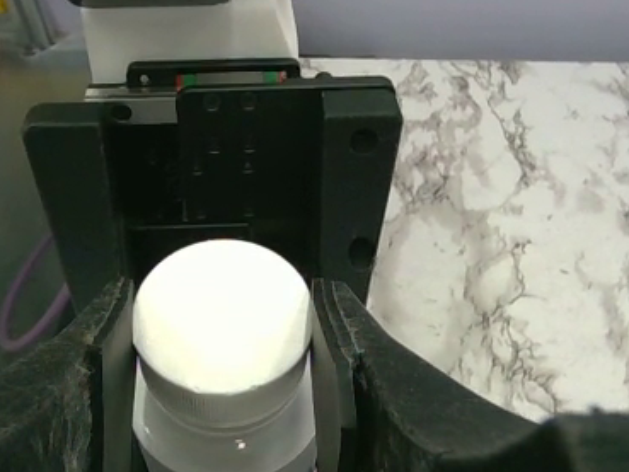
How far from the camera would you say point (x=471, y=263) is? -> 52.3cm.
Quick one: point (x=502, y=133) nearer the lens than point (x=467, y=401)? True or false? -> False.
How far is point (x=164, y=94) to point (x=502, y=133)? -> 48.7cm.
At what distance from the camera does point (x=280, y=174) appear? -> 20.1cm.
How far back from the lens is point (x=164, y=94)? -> 18.6cm.
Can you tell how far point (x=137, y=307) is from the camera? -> 13.1cm.
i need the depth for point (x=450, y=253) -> 53.0cm.
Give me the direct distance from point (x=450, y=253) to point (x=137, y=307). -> 42.2cm.
